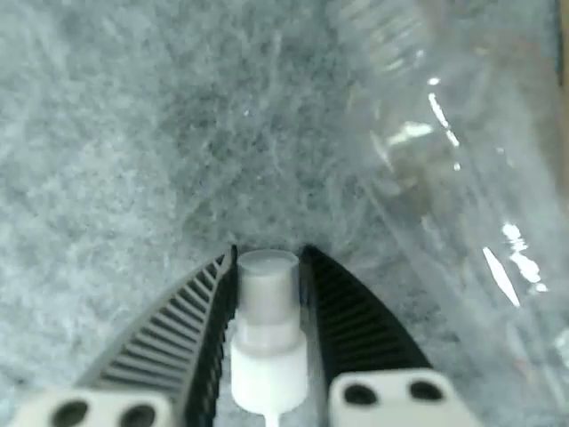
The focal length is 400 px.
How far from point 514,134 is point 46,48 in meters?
0.12

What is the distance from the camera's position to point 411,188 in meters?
0.11

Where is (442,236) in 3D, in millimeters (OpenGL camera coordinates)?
(44, -6, -113)

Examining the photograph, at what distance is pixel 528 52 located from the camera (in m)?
0.09

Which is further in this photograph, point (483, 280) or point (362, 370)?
point (483, 280)

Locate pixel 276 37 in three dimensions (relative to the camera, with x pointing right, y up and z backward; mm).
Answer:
(-2, 40, -91)

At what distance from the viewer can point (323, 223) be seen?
0.357 ft

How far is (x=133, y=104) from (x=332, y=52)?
0.05m

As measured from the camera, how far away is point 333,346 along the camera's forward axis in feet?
0.28

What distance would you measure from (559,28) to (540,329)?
86mm

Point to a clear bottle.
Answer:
(453, 169)

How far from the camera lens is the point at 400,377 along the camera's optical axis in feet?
0.24

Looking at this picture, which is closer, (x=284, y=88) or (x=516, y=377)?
(x=284, y=88)

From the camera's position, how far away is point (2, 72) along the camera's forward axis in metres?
0.09

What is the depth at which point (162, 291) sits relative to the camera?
0.386ft

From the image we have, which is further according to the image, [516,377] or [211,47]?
[516,377]

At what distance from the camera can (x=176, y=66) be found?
0.09 meters

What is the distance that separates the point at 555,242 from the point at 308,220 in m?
0.07
